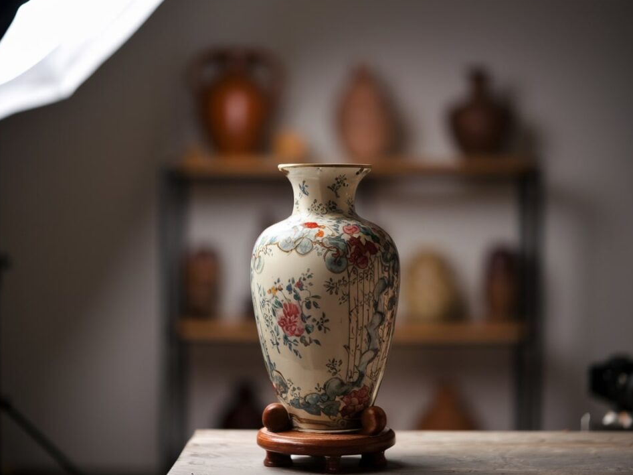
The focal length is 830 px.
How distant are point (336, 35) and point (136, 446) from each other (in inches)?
68.6

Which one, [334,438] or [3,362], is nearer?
[334,438]

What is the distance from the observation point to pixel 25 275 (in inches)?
125

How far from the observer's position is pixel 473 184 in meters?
3.11

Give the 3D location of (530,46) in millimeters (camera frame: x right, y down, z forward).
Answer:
(806, -717, 3104)

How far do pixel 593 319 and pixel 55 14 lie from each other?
2.19 metres

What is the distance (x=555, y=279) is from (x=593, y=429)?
28.1 inches

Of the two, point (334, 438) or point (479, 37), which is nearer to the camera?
point (334, 438)

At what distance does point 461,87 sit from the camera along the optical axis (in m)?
3.12

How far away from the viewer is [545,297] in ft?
10.3

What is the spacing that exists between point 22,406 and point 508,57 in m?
2.28

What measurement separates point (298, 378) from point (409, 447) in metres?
0.24

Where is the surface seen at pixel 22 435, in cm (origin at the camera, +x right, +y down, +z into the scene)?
(-113, 76, 318)

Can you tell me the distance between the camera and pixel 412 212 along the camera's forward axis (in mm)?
3112

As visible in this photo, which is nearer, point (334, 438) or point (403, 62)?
point (334, 438)

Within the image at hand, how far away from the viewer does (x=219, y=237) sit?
3.14 metres

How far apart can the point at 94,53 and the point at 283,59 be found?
2.84 ft

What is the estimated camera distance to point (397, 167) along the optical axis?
9.56 feet

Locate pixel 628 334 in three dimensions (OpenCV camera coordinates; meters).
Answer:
(1.18, 0.37, 3.11)

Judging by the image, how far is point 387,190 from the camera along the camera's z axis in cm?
312

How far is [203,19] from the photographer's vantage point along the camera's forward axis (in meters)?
3.15
